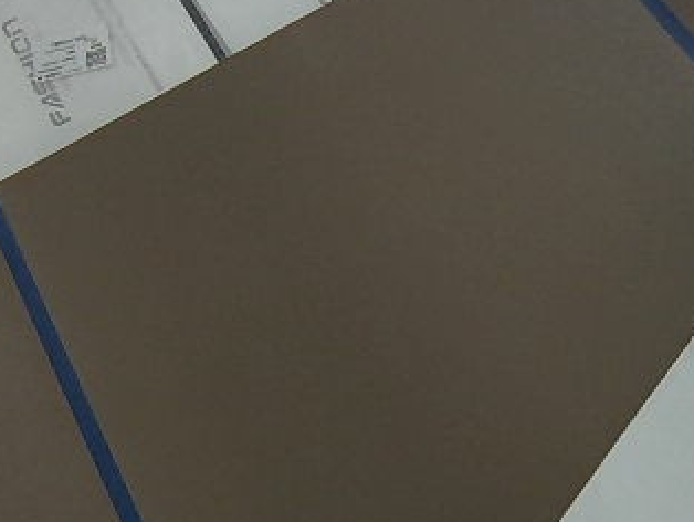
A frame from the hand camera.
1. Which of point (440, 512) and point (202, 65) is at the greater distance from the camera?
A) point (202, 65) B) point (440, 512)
A
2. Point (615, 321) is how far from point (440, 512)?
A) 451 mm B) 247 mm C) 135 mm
C
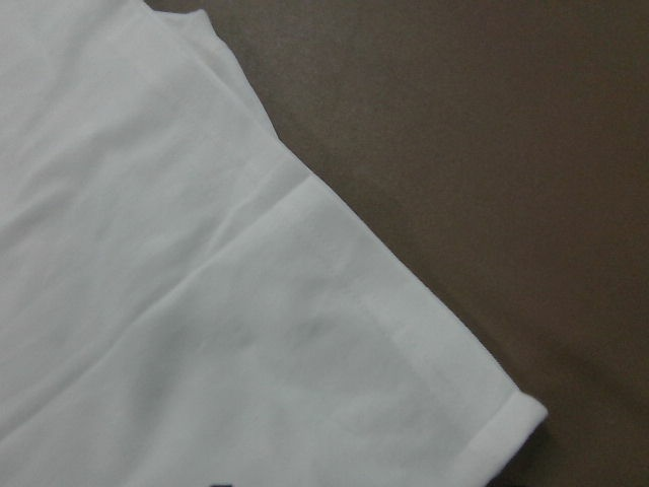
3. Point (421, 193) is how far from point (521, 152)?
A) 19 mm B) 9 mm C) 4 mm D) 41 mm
D
